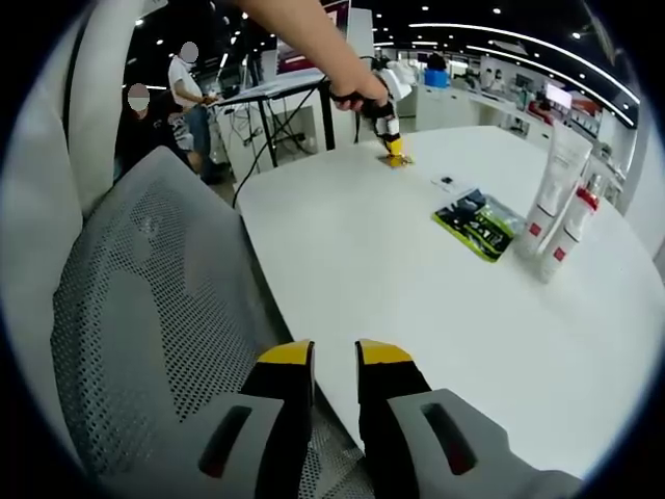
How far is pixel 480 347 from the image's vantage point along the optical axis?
0.165 m

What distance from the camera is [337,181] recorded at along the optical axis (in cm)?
38.4

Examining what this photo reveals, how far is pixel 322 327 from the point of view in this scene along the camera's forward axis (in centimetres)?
20.0

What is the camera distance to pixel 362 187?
0.364 m

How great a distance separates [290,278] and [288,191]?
0.610 ft

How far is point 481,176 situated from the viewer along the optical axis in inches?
15.42

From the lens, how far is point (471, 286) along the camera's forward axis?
21.5 cm

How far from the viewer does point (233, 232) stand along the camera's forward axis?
29.0cm

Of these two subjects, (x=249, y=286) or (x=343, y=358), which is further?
(x=249, y=286)

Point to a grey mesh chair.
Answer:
(145,291)

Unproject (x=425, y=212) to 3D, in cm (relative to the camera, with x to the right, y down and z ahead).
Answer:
(13.7, -5.0, 30.9)

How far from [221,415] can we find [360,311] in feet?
0.574

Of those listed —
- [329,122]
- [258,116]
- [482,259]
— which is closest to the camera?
[482,259]

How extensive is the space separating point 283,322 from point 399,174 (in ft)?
1.093

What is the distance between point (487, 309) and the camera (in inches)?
7.57

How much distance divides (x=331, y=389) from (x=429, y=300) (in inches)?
5.13

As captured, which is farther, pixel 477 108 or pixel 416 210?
pixel 477 108

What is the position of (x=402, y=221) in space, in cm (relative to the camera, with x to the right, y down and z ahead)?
(9.5, -3.4, 29.7)
